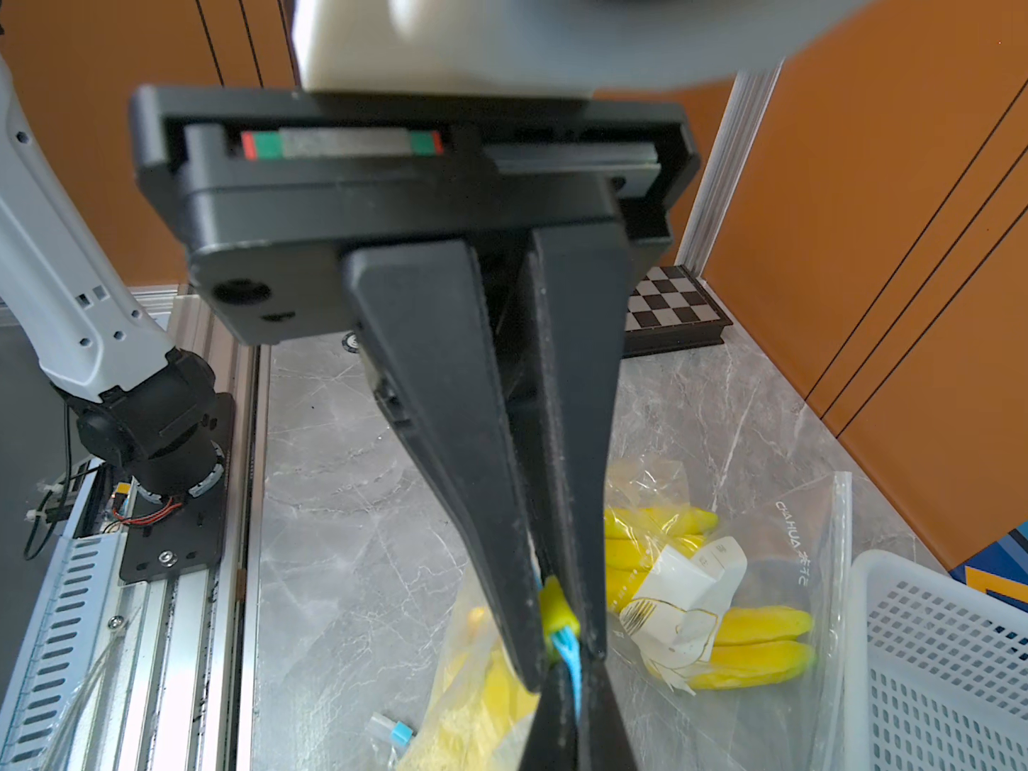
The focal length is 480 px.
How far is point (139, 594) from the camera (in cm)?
39.6
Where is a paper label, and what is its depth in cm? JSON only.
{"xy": [675, 610], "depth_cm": 34.4}
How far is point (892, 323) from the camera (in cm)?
60.5
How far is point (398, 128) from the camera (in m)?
0.09
